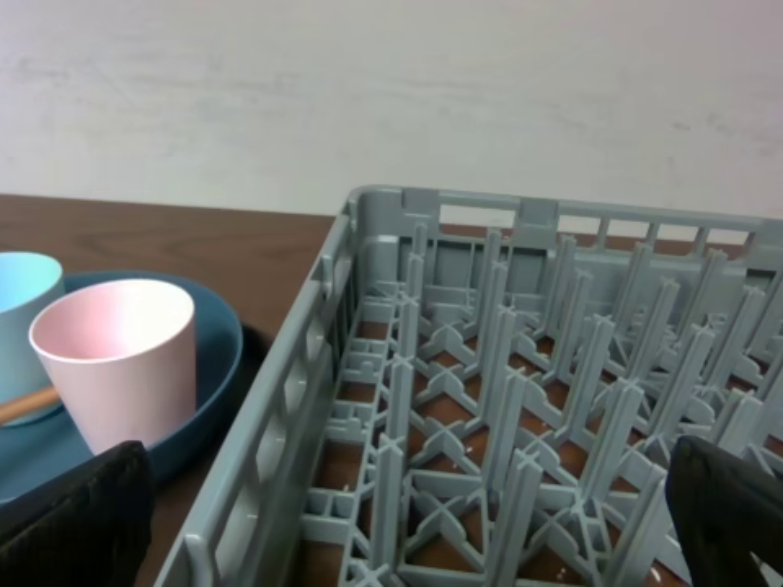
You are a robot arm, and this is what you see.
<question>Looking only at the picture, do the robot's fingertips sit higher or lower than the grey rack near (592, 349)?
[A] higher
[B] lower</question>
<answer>[B]</answer>
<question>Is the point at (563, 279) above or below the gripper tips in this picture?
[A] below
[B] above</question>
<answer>[B]</answer>
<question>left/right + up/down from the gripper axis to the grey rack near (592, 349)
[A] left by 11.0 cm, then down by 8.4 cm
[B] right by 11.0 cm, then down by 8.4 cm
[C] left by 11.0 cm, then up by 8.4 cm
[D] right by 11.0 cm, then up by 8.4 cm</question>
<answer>[B]</answer>
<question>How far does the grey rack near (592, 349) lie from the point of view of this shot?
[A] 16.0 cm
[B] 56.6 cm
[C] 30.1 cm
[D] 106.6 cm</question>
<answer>[C]</answer>
